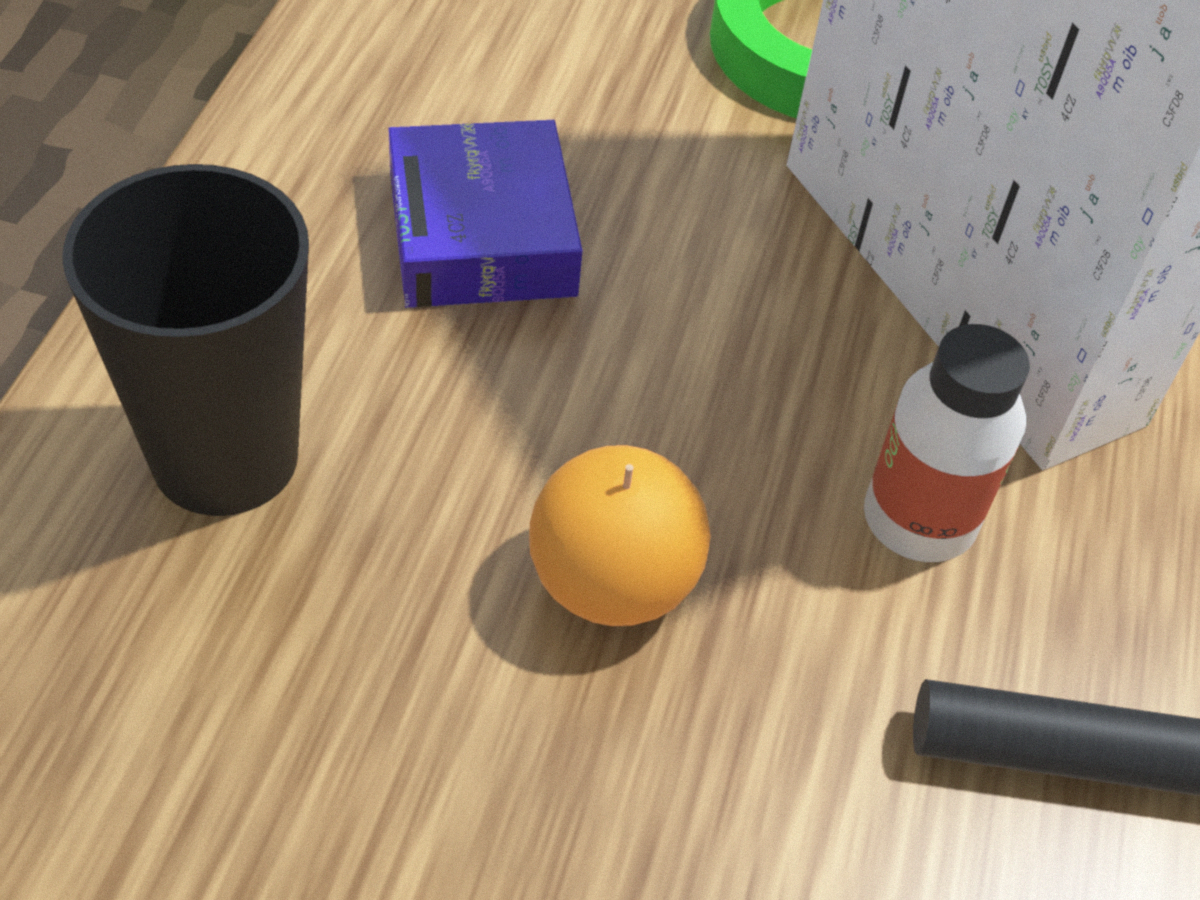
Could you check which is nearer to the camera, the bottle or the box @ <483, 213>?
I'd say the bottle.
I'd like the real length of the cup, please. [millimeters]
Maybe 120 mm.
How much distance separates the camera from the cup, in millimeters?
It's 554 mm away.
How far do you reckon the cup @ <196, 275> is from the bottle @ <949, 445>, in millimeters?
I get 262 mm.
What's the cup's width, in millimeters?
70 mm or so.
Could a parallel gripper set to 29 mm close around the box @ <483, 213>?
nope
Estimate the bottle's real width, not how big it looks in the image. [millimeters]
Just about 42 mm.
